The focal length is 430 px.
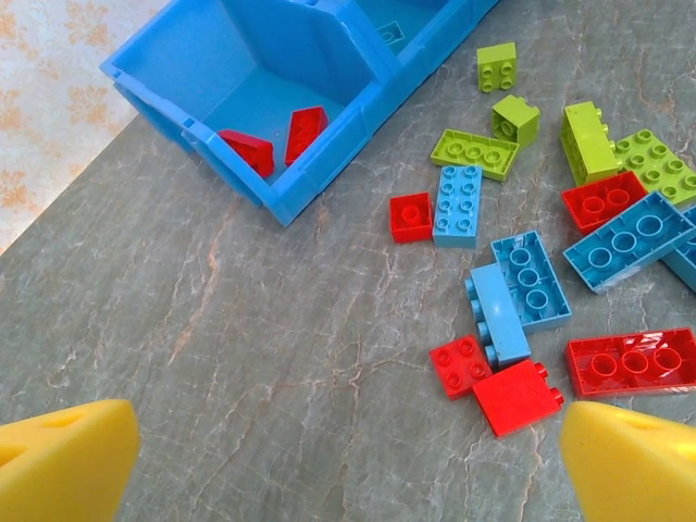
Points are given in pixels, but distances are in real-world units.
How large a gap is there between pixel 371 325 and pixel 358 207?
111 mm

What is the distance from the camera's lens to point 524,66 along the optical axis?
0.390 metres

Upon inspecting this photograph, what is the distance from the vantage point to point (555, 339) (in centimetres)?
27.9

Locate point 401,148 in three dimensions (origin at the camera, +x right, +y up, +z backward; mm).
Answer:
(54, 104, -392)

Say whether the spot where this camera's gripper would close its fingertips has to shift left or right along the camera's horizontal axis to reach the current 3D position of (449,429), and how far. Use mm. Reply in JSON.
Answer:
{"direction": "right", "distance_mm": 68}

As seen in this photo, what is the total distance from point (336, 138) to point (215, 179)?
6.47 inches

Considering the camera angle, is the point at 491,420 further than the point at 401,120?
No

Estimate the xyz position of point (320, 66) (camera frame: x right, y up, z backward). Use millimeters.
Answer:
(-22, 188, -409)

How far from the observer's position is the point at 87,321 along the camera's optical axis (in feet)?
1.383

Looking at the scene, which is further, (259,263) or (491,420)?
(259,263)

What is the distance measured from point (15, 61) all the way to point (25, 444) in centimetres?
56.4

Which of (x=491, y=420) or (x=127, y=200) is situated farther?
(x=127, y=200)

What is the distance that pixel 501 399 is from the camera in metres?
0.246

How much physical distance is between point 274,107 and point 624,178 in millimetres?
344

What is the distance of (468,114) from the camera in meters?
0.386

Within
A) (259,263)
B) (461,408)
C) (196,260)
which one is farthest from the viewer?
(196,260)

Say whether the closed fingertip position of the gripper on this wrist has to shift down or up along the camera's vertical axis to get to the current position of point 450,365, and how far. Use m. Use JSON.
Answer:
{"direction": "down", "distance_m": 0.032}

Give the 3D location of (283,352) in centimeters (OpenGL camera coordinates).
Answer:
(-4.7, -7.2, -33.8)

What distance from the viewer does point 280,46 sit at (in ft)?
1.427

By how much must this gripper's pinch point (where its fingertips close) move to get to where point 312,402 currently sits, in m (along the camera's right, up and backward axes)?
(-0.023, -0.068, -0.219)

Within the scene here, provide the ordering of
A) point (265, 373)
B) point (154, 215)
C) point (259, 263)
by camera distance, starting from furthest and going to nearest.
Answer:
point (154, 215), point (259, 263), point (265, 373)

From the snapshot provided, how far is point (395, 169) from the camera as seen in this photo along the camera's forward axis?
0.384 metres

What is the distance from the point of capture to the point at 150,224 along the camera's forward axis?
45.5 cm

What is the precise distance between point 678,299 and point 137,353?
1.369 ft

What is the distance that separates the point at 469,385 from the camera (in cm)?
26.6

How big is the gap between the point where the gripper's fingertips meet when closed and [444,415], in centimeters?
20.9

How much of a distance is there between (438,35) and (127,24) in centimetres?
40.0
